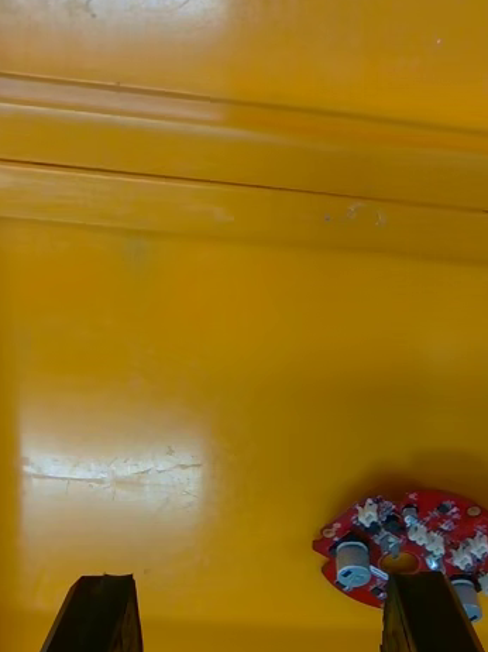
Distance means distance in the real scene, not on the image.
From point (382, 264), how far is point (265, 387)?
2.89 inches

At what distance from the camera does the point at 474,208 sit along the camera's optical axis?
0.151 m

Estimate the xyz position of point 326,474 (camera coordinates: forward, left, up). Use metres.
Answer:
(0.264, -0.040, -0.071)

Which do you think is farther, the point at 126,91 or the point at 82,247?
the point at 82,247

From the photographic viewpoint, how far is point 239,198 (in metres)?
0.152

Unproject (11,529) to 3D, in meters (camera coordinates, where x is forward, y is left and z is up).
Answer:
(0.279, 0.116, -0.102)

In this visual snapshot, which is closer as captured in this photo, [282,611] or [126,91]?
[126,91]

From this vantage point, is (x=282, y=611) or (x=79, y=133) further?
(x=282, y=611)

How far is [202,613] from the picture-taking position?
0.301 meters

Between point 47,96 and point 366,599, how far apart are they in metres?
0.278

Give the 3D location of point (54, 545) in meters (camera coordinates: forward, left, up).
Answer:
(0.283, 0.096, -0.111)

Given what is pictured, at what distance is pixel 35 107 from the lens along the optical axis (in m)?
0.144

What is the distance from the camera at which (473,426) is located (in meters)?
0.253

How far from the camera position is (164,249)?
22.2 centimetres

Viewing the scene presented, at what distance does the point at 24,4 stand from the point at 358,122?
0.123 meters

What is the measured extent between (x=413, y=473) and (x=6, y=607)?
228 millimetres

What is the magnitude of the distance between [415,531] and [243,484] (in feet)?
0.275

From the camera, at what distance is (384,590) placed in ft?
0.944

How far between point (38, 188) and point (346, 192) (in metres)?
0.083

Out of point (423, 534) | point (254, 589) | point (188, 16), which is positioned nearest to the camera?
point (188, 16)

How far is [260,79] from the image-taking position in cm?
19.9

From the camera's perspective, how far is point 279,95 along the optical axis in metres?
0.201

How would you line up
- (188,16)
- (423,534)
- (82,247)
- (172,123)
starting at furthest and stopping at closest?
(423,534) → (82,247) → (188,16) → (172,123)
